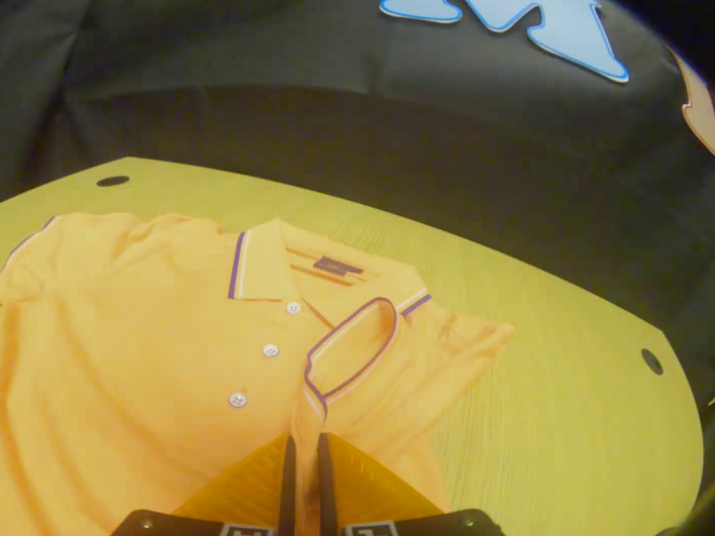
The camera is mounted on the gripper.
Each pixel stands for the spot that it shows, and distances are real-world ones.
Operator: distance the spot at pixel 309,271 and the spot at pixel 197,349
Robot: 0.125 metres
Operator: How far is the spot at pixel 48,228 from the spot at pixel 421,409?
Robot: Roughly 0.353 metres.
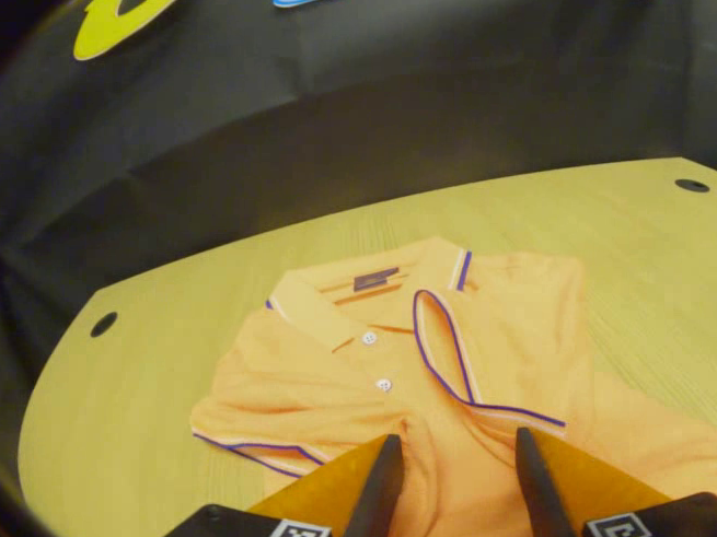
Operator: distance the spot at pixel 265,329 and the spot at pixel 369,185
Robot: 0.300 metres
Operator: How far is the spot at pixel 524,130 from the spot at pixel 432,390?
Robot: Roughly 0.445 metres.
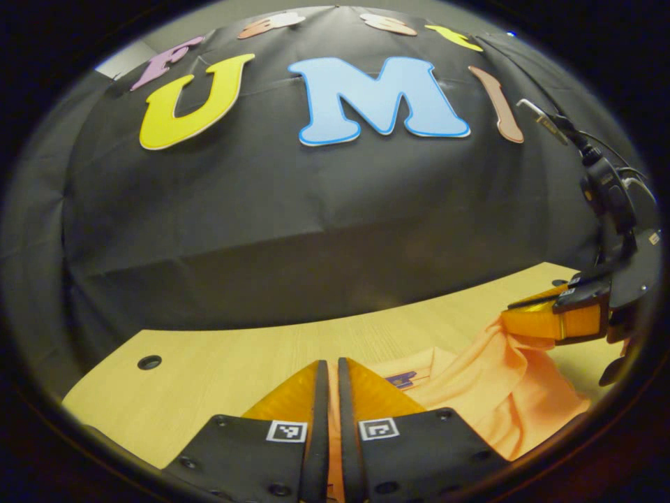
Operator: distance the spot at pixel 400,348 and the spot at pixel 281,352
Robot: 0.189 metres
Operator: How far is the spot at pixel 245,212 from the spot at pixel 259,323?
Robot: Roughly 0.253 metres.
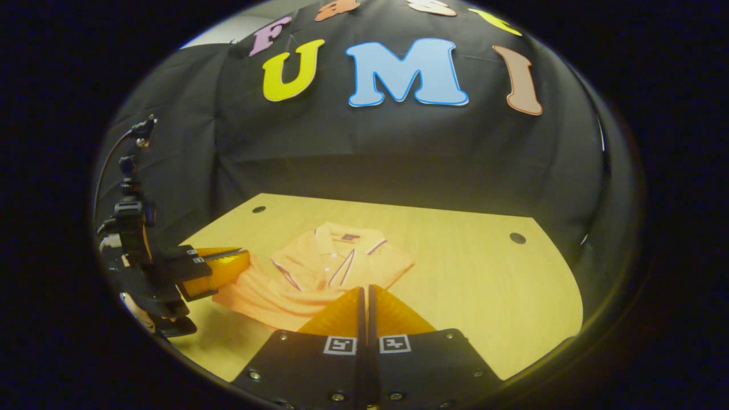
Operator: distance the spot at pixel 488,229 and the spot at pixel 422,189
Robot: 0.236 metres
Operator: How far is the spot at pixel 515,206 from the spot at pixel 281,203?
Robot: Roughly 0.815 metres.
